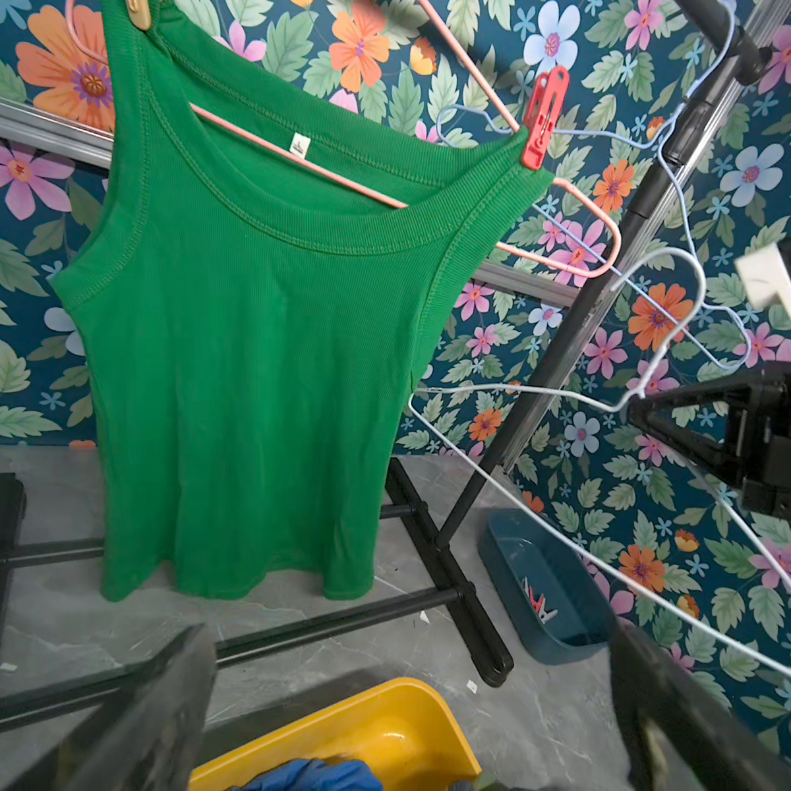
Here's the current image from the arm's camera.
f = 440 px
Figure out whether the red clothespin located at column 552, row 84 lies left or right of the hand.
right
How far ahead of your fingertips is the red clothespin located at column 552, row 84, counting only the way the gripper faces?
The red clothespin located at column 552, row 84: 29.8 cm.
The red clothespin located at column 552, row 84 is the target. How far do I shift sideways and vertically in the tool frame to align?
It's 9.2 cm to the right and 13.2 cm up in the gripper's frame.
